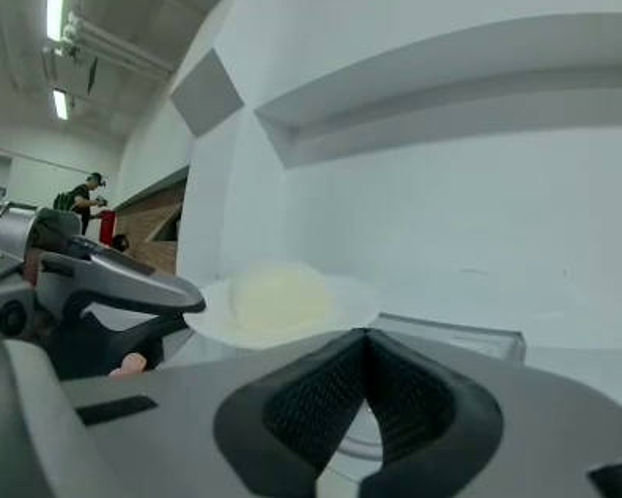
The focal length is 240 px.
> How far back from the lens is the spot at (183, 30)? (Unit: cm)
186.7 cm
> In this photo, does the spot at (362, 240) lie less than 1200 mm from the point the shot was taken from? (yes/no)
yes
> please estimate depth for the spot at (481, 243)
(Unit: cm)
38.0 cm
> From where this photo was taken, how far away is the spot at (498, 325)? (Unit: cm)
35.4 cm
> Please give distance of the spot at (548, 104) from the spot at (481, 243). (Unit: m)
0.332 m
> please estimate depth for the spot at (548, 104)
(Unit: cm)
26.3 cm
